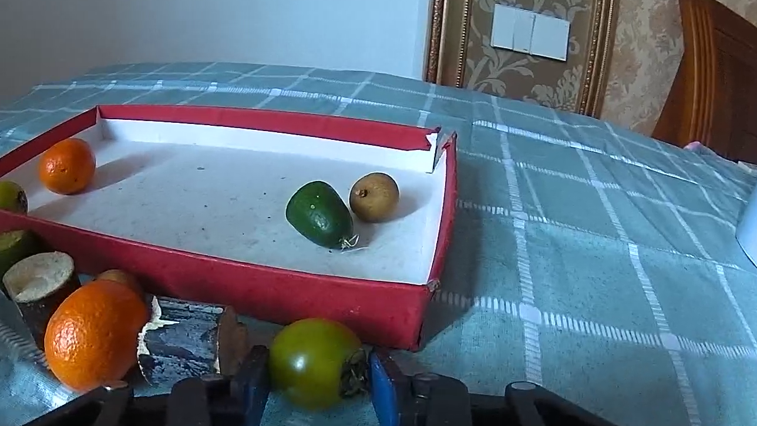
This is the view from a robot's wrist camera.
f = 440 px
Tell me how long the dark green fruit near [319, 213] is, end to end. Round it. Tell me briefly.
Around 4 cm, longest side.

From this photo, how wide is the dark green fruit near [319, 213]? Round it. Tell me briefly.
roughly 3 cm

Which is at a greater distance from the camera, the red box near [275, 288] or the dark green fruit near [319, 213]? Answer in a sentence.
The dark green fruit sits farther back.

Could you estimate how far the brown round fruit near [373, 195] is from the camera? Round it. Answer in a sentence.
It's 25 cm away.

Need the closer of the green citrus near [4, 195] and the green round fruit near [317, 361] to the camera. Answer in a sentence.
That's the green round fruit.

